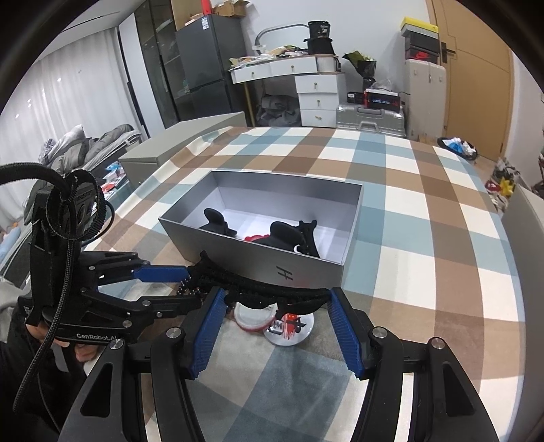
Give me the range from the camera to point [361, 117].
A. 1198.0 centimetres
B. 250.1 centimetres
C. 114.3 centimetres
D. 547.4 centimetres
C.
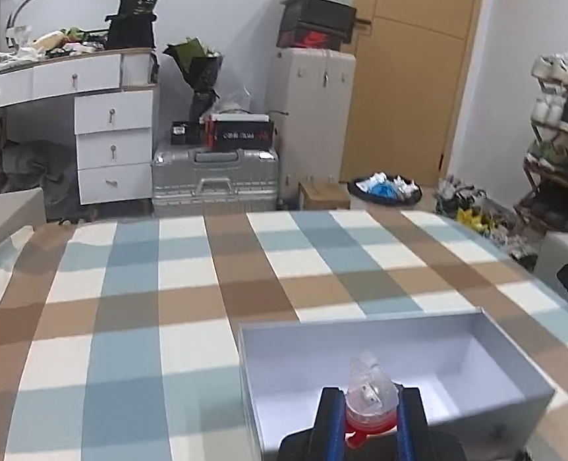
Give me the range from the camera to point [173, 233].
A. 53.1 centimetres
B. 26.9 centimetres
A.
